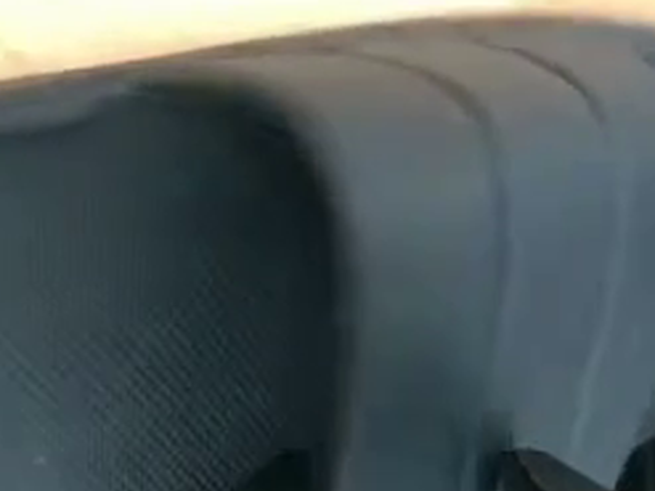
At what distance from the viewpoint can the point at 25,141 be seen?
123mm

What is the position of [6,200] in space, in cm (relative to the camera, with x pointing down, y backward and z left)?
(-0.6, -12.4, 4.7)

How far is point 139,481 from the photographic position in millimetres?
131

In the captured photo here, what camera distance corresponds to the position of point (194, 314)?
128 mm

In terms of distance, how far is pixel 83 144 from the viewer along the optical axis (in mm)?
124

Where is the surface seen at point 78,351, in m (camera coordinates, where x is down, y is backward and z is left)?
(0.016, -0.129, 0.038)

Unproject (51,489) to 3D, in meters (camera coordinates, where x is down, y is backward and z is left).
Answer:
(0.039, -0.131, 0.044)

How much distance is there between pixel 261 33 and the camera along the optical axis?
0.468 ft

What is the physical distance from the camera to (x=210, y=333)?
0.418 ft

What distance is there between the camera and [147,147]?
12.5 cm

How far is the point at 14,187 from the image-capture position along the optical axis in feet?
0.407

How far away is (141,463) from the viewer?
0.130m
